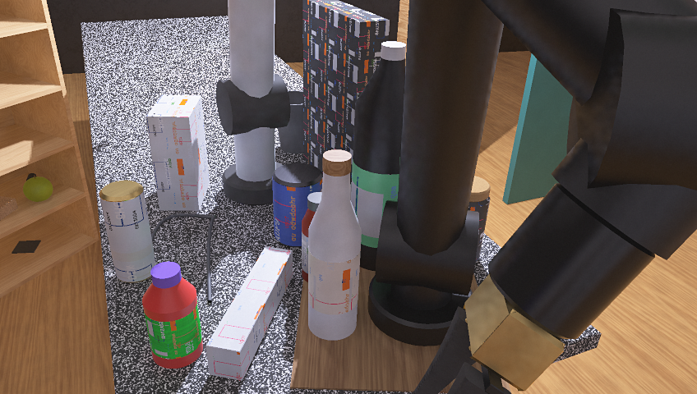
From the viewpoint of this photo, the bottle at [334, 254] is 60.3 centimetres away.
From the viewpoint of this photo, the box at [249, 314] is 63.8 centimetres away.
From the viewpoint of this photo, the can at [128, 230] is 70.5 centimetres away.
From the viewpoint of this photo, point [266, 146] is 92.2 centimetres away.
From the viewpoint of this photo, point [437, 71] is 44.8 centimetres away.
From the viewpoint of this photo, point [575, 14] is 30.3 centimetres away.
The depth of point [367, 231] is 76.1 centimetres.
Going straight from the can at [128, 230] to point [367, 231] covers 31.2 centimetres.
